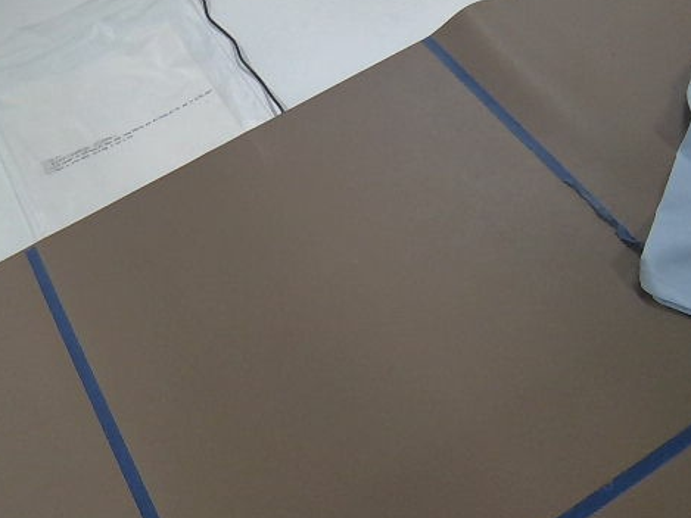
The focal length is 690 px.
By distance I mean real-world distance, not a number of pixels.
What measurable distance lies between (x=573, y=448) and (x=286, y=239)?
0.866ft

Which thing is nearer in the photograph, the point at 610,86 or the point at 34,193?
the point at 610,86

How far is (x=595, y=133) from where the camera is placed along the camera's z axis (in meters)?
0.589

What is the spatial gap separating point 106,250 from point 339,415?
0.241 meters

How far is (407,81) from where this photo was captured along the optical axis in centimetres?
63.3

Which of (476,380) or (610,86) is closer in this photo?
(476,380)

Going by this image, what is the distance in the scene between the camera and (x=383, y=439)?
0.468 meters

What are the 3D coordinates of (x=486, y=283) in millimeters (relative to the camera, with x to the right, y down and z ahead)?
(107, 19, 524)

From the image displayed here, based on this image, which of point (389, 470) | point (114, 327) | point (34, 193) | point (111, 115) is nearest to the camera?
point (389, 470)

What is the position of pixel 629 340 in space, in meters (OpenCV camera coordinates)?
(0.201, 0.058, 0.494)

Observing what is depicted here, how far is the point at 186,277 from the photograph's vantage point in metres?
0.543

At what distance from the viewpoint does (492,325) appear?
506 millimetres

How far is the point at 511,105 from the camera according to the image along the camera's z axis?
611 mm

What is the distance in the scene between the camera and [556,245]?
538 millimetres

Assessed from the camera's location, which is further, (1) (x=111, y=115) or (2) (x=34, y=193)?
(1) (x=111, y=115)

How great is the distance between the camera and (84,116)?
2.551ft

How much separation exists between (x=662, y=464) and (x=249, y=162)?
39.1cm

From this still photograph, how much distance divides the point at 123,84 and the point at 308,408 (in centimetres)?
50.0

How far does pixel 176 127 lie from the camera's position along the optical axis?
76.2 cm

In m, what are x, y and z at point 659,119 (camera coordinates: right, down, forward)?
(0.261, -0.116, 0.593)

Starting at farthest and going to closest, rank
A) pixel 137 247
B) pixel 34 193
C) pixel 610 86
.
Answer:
pixel 34 193 → pixel 610 86 → pixel 137 247

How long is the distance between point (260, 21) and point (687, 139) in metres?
0.499

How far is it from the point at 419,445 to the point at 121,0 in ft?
2.279
